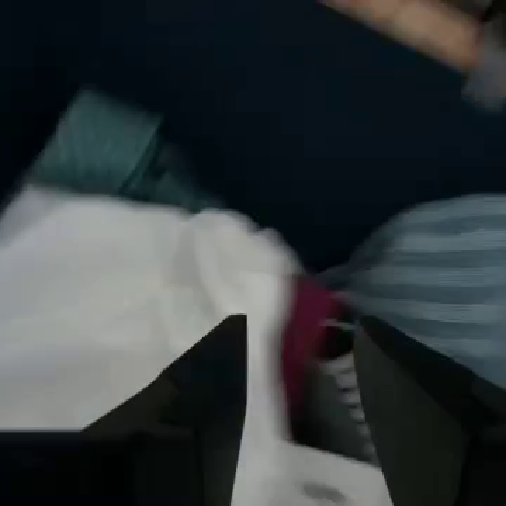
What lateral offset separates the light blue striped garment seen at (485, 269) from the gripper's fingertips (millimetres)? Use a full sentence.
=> The horizontal offset in the image from the tool tip to the light blue striped garment seen at (485, 269) is 86 mm to the right.
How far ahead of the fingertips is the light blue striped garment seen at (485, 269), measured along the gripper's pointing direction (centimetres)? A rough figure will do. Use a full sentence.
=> The light blue striped garment seen at (485, 269) lies ahead of the gripper tips, along the gripper axis, by 9 cm.
